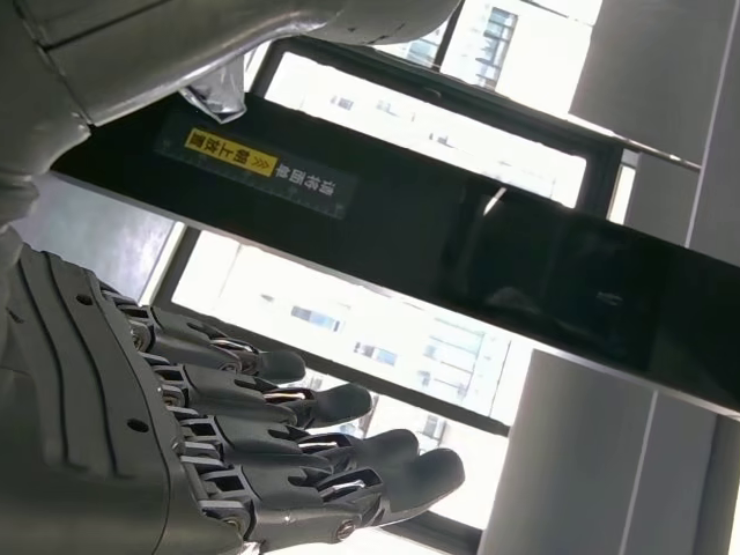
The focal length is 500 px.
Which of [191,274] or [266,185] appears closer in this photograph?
[266,185]

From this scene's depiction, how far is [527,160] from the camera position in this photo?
2648 millimetres

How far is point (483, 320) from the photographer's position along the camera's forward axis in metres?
0.49

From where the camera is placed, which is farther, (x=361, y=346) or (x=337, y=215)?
(x=361, y=346)

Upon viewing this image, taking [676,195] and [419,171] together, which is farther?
[676,195]

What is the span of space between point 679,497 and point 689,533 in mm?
139

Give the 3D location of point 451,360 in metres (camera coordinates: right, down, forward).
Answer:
(0.367, 0.375, 2.267)

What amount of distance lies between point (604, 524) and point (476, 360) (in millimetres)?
823

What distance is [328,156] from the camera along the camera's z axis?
51.2 centimetres

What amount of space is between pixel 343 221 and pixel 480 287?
0.15 m

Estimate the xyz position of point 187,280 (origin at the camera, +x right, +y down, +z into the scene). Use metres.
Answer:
(-0.822, 0.013, 2.221)

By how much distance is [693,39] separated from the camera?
2.66 meters

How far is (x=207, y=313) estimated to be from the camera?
2226 millimetres

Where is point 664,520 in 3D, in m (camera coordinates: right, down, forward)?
(1.198, 0.993, 2.040)

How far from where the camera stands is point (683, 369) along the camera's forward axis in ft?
1.64

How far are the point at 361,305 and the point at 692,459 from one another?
153.1cm

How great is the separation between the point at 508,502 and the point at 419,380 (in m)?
0.61

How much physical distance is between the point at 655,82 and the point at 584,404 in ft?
5.61

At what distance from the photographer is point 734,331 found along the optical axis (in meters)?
0.51

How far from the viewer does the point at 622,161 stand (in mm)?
2636

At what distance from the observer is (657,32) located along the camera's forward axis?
8.725ft
